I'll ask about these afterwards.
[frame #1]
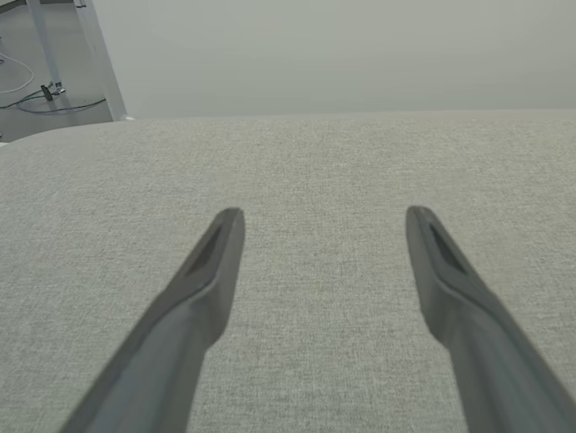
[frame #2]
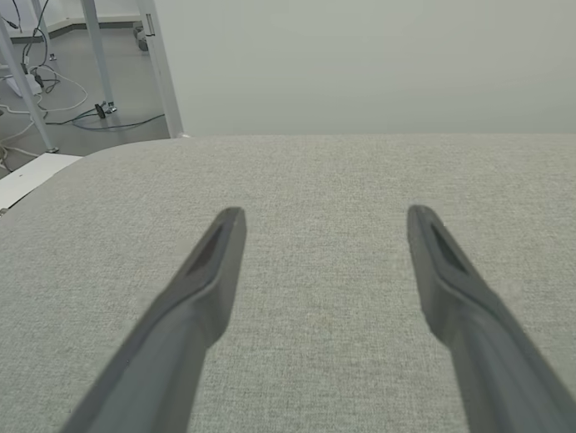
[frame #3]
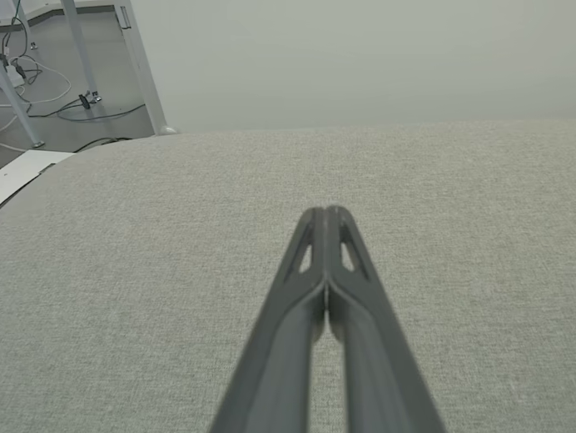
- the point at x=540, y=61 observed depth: 0.580 m
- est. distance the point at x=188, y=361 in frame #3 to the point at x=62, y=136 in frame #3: 1.383 m
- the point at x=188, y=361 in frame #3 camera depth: 0.244 m
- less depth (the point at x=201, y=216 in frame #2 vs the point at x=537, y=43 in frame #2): the point at x=201, y=216 in frame #2
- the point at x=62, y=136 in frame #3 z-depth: 1.380 m
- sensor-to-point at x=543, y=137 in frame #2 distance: 0.420 m
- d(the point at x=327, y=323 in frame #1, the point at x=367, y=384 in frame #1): 0.036 m
